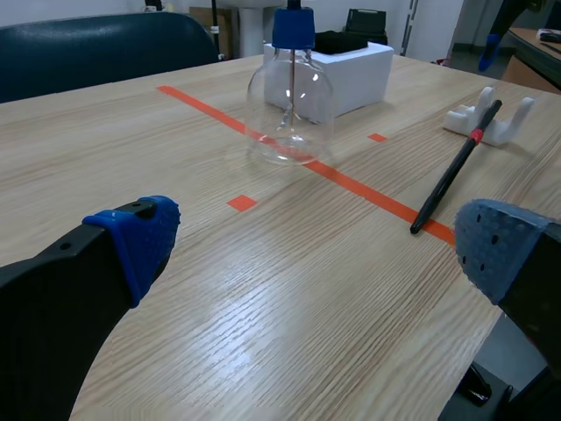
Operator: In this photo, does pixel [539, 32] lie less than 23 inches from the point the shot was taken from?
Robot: No
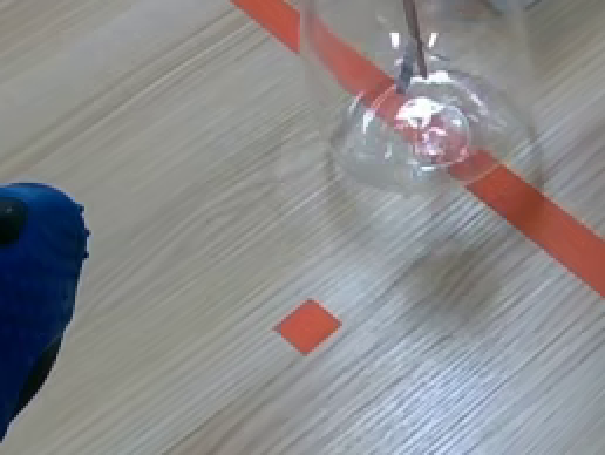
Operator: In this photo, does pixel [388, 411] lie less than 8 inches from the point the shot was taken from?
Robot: No
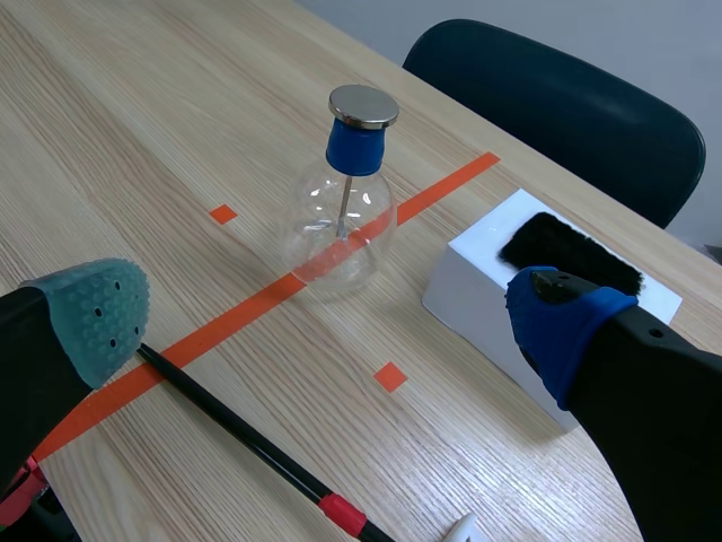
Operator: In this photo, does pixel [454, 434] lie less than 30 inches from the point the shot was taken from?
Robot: Yes
